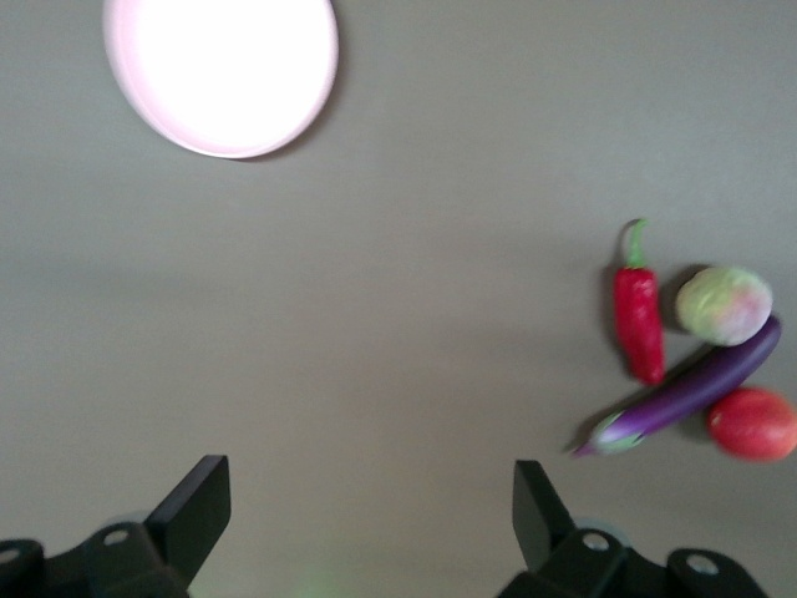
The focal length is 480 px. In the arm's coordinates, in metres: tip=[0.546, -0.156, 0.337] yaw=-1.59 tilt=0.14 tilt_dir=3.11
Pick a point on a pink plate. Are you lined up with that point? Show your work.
Pink plate: pixel (222, 69)
Where the gripper would land: (392, 289)
Gap right in the picture ≈ -0.153 m
Gap up in the picture ≈ 0.213 m
Picture right, in the arm's axes = (cos(yaw), sin(yaw)) = (cos(-1.59), sin(-1.59)) = (-0.019, -1.000)
Picture up, in the arm's axes = (-sin(yaw), cos(yaw)) = (1.000, -0.019)
Move = gap right * picture right + gap up * picture up = -0.153 * (-0.019, -1.000) + 0.213 * (1.000, -0.019) = (0.216, 0.149) m
Target = tip + move = (0.546, -0.156) + (0.216, 0.149) = (0.762, -0.007) m
Length of the move = sqrt(0.216^2 + 0.149^2) = 0.262 m
Lined up (within 0.02 m)? 0.262 >= 0.02, so no
